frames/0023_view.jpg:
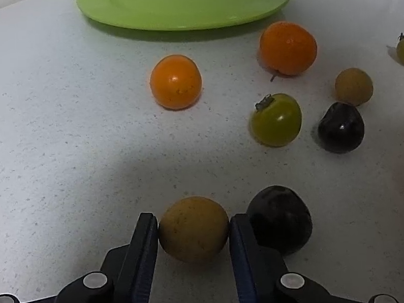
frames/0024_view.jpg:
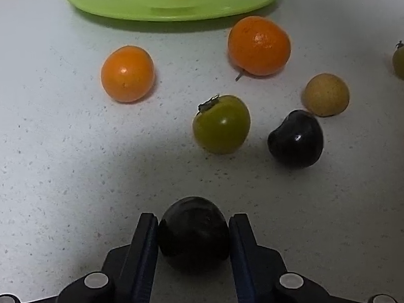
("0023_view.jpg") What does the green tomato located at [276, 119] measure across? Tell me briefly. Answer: The green tomato located at [276, 119] is approximately 1.1 inches in width.
